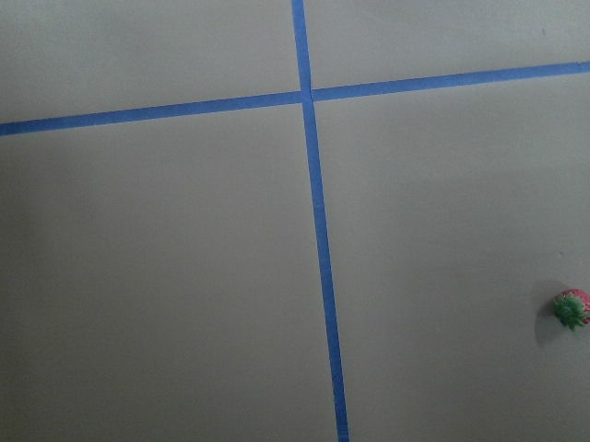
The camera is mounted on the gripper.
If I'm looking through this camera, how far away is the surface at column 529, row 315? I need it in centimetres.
roughly 37.6 cm
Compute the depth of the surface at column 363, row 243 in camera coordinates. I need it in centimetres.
roughly 37.1 cm
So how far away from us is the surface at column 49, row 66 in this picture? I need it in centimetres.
roughly 36.0 cm
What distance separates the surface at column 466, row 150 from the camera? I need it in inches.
roughly 14.5 in
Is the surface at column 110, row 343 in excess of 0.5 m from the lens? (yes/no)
no
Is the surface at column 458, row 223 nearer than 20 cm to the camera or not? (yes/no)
no
